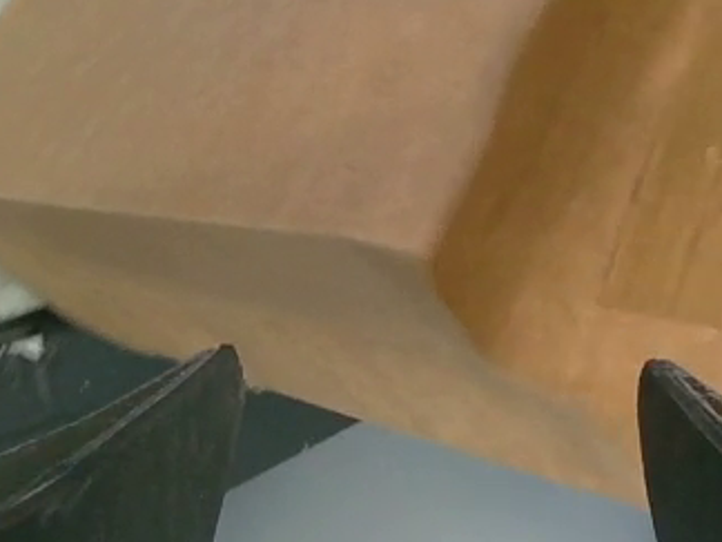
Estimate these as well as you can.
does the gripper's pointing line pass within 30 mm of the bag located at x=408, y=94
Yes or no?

yes

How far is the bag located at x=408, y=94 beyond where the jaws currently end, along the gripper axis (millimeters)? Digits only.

53

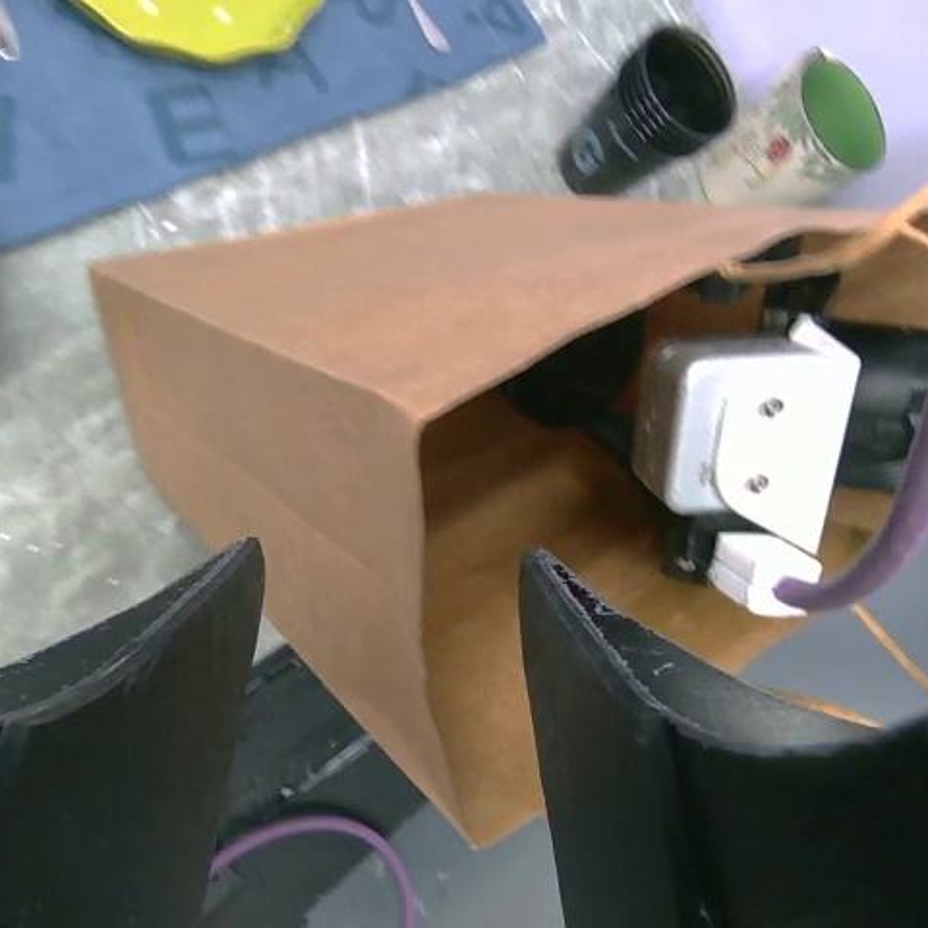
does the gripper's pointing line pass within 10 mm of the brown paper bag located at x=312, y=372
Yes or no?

no

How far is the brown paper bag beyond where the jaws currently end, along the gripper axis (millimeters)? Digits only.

37

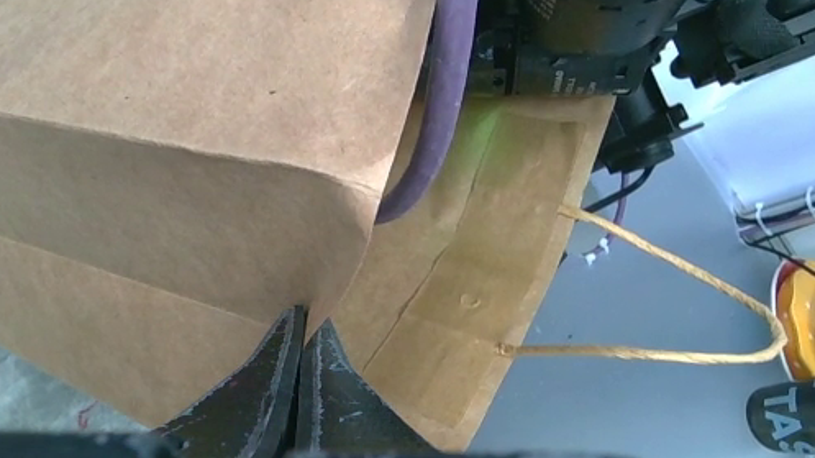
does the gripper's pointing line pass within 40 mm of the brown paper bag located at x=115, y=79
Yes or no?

no

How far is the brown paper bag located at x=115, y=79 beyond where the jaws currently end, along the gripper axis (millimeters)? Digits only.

40

